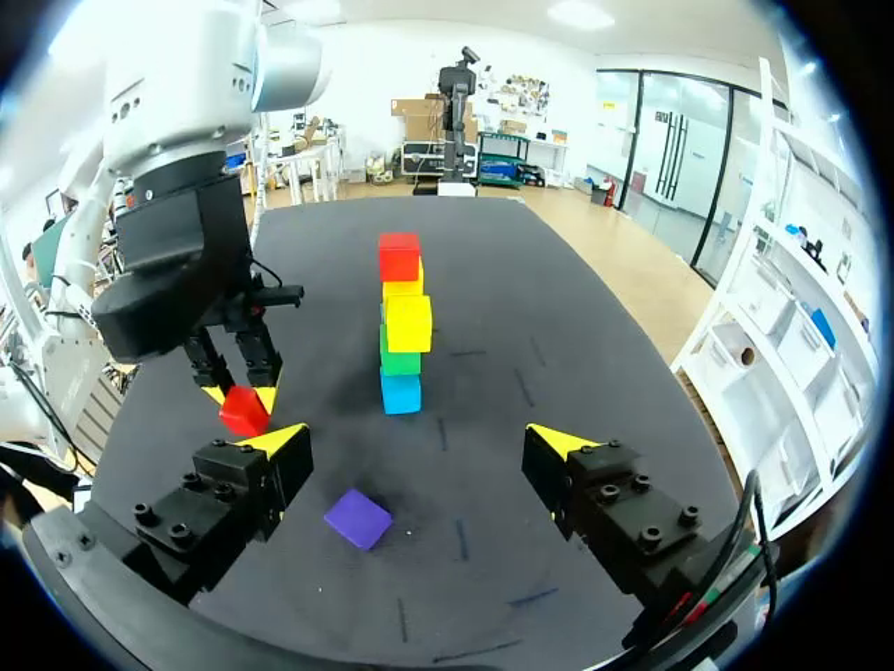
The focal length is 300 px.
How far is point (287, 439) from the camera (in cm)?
8.5
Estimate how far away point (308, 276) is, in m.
0.403
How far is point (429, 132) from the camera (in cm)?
319.7
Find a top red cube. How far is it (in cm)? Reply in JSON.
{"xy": [398, 257], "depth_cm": 21.7}
